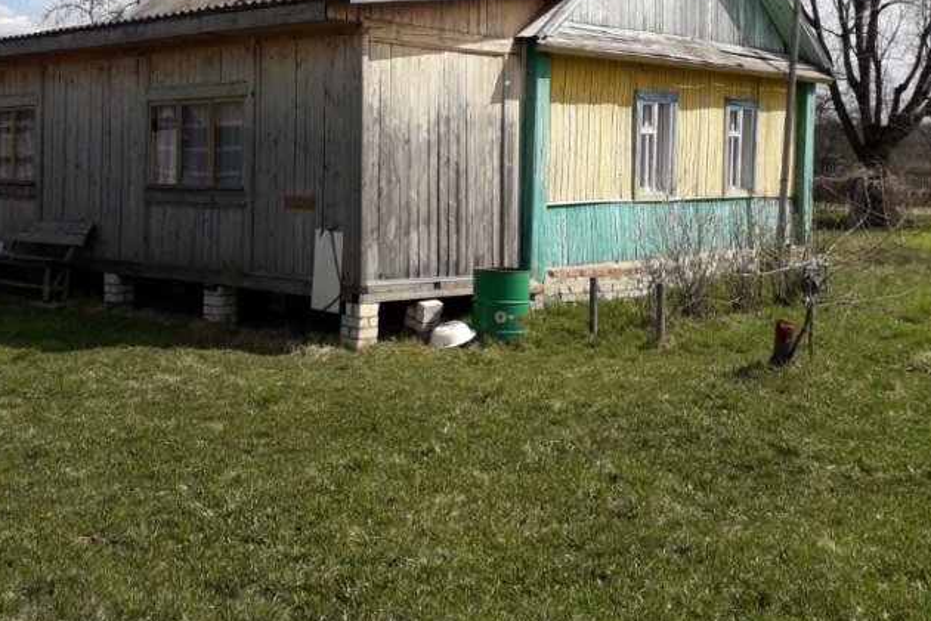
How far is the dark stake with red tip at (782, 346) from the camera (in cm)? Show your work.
Edge pixels: (787, 319), (780, 368)
True span ≈ 39.8 cm
Span in the image = √((787 − 780)² + (368 − 319)²) = 49 px
Focal length ≈ 1140 px
Depth = focal length × true span / span in the image = 1140 × 39.8 / 49 = 926.0 cm
